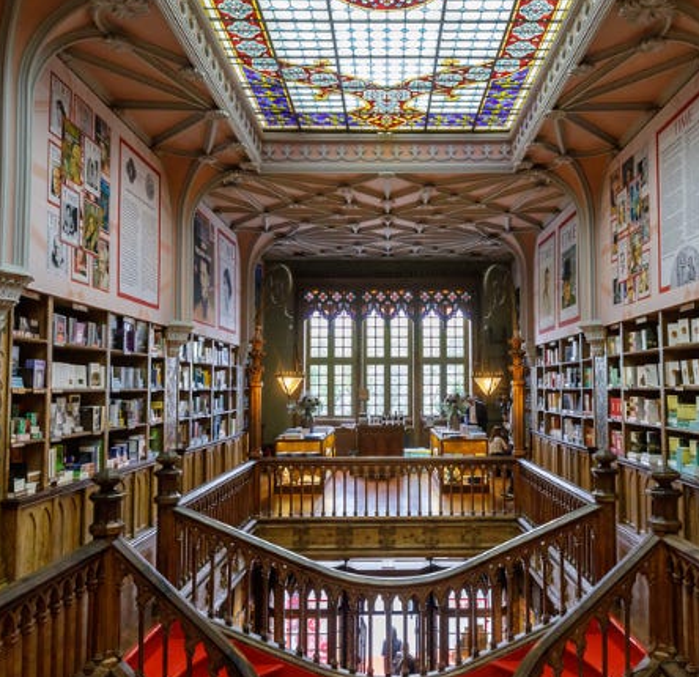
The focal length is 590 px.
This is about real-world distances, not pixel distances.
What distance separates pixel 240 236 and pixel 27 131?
26.3ft

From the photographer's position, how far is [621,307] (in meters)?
7.47

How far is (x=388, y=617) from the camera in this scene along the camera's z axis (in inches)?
171

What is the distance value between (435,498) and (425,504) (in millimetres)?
372

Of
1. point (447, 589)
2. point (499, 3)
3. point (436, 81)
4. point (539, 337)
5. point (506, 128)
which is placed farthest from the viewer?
point (539, 337)

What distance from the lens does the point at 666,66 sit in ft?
18.8

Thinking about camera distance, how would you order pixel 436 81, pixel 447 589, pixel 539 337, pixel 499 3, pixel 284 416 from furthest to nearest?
pixel 284 416, pixel 539 337, pixel 436 81, pixel 499 3, pixel 447 589

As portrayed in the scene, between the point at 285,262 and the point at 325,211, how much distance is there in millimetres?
4855

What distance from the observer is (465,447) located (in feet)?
32.4

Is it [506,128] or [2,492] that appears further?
[506,128]

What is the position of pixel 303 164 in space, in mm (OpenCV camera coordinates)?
(-667, -2603, 8971)

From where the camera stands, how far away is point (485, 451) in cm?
987

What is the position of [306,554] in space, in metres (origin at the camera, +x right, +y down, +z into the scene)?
(-0.53, 2.76, 7.48)

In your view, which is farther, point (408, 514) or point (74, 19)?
point (408, 514)

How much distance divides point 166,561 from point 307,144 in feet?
20.5

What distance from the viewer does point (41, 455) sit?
5.51 m

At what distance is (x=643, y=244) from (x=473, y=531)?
4217mm

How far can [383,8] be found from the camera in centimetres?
563

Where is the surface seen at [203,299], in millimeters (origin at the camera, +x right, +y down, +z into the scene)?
(-2420, -641, 10214)

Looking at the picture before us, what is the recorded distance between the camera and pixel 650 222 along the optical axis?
6.71m

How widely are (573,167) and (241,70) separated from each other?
15.3 ft

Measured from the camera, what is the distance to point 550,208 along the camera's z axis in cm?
1074

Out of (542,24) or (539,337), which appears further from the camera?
(539,337)
